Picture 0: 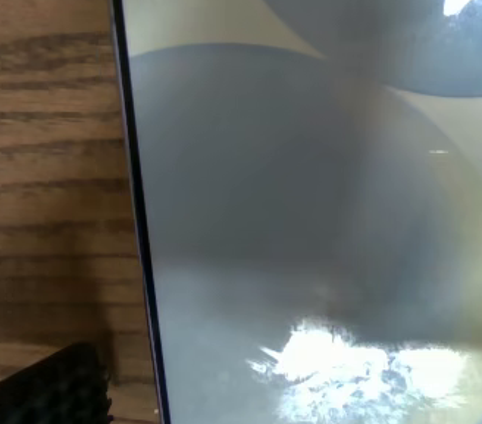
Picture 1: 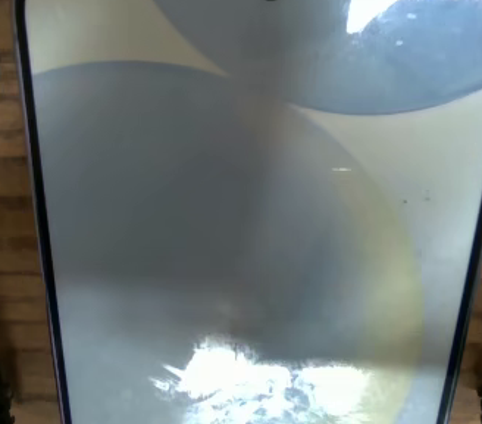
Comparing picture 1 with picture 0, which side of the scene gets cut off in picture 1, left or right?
left

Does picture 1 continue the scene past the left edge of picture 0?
no

